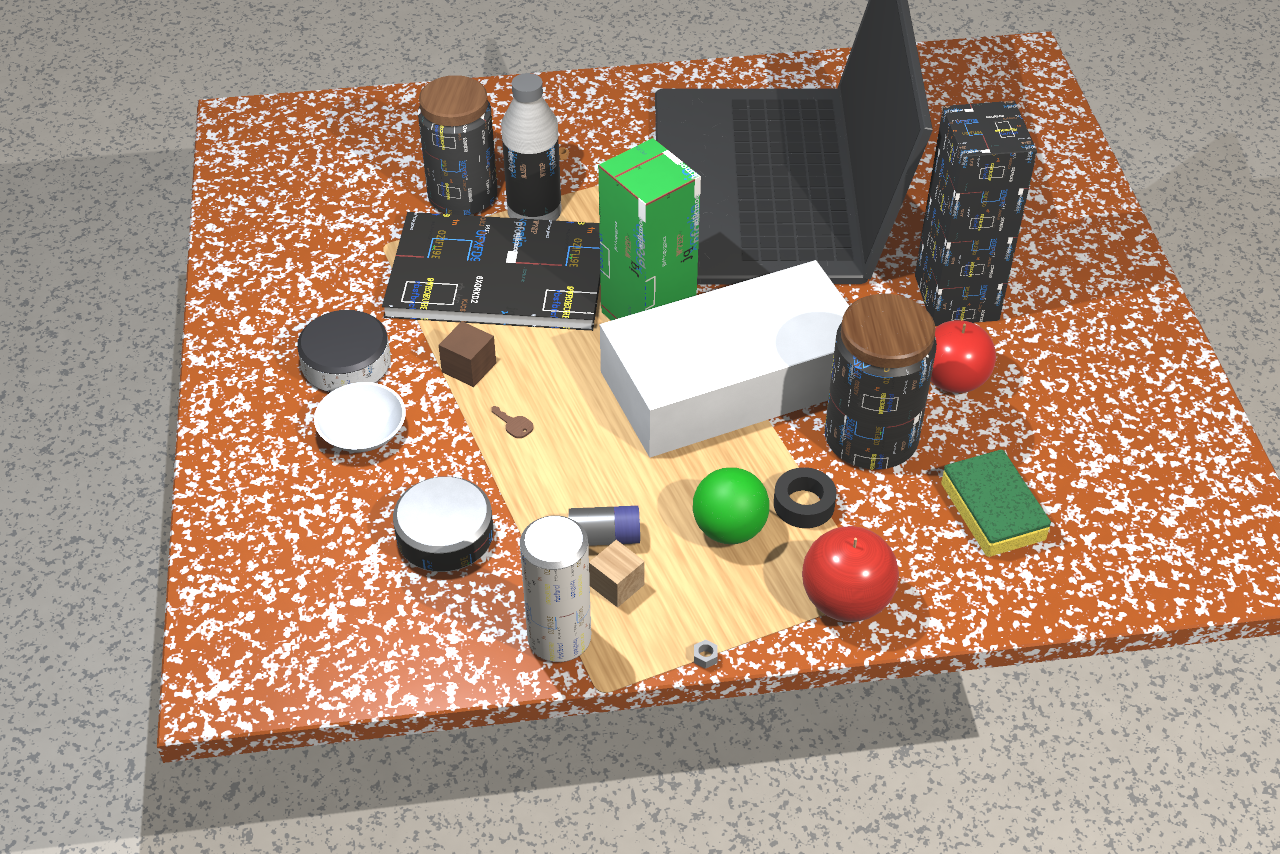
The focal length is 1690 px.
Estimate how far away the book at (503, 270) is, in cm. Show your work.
Actual size ≈ 20.9 cm
Endpoints: (393, 264), (600, 277)
Size in pixels = sqrt((600 - 393)^2 + (277 - 264)^2) = 207 px
Distance = focal length * actual size / size in pixels = 1690 * 20.9 / 207 = 170.6 cm
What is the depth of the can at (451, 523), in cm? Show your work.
Actual size ≈ 8.4 cm
Endpoints: (394, 529), (492, 519)
Size in pixels = sqrt((492 - 394)^2 + (529 - 519)^2) = 99 px
Distance = focal length * actual size / size in pixels = 1690 * 8.4 / 99 = 143.4 cm
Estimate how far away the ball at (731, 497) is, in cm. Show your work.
Actual size ≈ 6.5 cm
Endpoints: (731, 467), (731, 543)
Size in pixels = 543 - 467 = 76 px
Distance = focal length * actual size / size in pixels = 1690 * 6.5 / 76 = 144.5 cm
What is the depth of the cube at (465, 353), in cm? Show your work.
Actual size ≈ 5.3 cm
Endpoints: (442, 342), (492, 366)
Size in pixels = sqrt((492 - 442)^2 + (366 - 342)^2) = 55 px
Distance = focal length * actual size / size in pixels = 1690 * 5.3 / 55 = 162.9 cm
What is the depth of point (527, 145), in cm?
167.5
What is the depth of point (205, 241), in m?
1.74
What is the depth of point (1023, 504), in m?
1.48
